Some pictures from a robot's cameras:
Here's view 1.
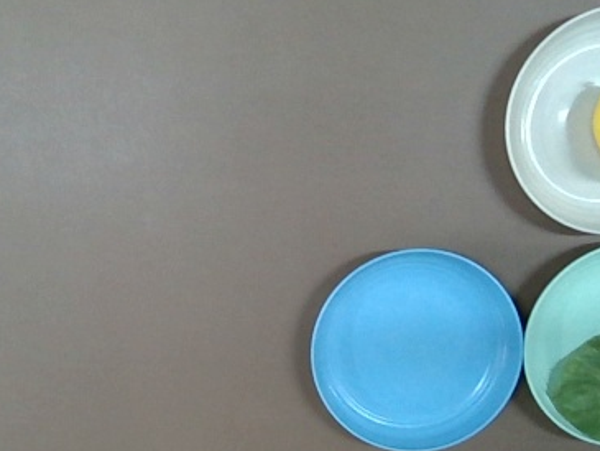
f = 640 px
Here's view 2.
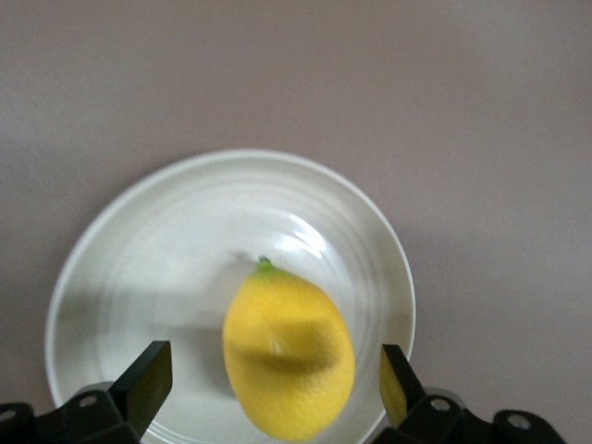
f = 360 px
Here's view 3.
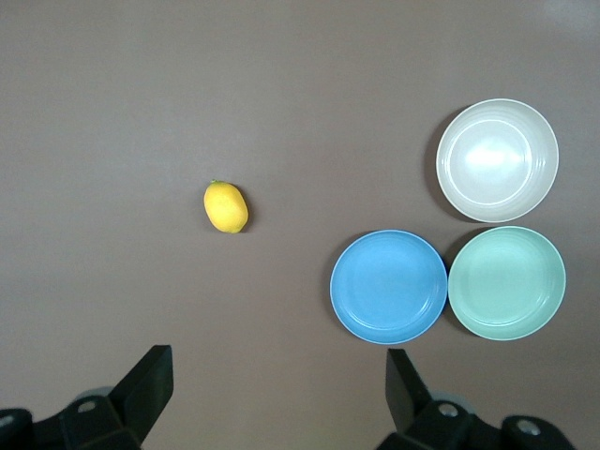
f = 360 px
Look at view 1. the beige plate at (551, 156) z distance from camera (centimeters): 61.3
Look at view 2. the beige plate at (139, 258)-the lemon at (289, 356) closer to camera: lemon
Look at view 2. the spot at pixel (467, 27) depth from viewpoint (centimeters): 24.6
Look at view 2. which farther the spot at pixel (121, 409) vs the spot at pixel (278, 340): spot at pixel (278, 340)
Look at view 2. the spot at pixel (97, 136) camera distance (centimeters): 18.4
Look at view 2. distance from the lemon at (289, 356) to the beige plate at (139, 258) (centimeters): 9.3
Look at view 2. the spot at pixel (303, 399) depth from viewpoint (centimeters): 15.5
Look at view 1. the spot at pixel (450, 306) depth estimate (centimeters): 61.8
